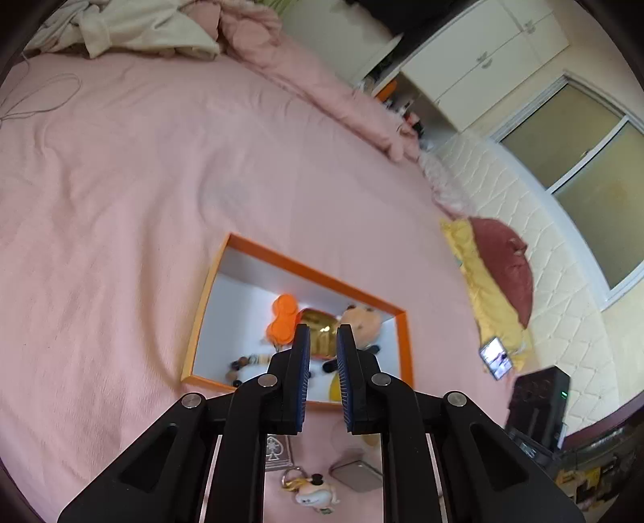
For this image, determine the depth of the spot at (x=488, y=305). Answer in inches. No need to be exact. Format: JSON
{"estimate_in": 25}
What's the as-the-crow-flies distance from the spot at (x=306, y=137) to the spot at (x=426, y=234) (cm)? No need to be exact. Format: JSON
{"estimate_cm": 41}
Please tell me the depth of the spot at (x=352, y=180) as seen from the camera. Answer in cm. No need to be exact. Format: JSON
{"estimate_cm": 51}
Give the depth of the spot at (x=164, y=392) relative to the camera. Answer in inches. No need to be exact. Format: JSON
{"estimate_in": 5}
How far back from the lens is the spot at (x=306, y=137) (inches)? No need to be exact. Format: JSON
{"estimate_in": 19}
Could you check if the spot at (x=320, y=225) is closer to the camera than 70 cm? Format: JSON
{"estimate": true}
